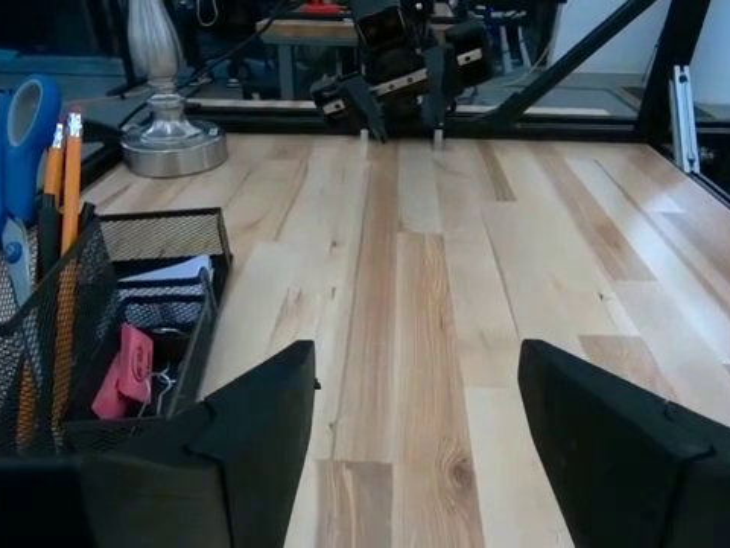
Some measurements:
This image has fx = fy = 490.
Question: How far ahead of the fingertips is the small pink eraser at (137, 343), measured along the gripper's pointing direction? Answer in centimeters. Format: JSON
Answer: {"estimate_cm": 17.5}

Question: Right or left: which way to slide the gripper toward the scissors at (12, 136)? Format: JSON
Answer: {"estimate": "left"}

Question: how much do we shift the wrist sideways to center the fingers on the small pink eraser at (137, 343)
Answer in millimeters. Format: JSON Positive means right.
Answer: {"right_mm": -159}

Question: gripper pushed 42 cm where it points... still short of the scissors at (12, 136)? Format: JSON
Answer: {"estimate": false}

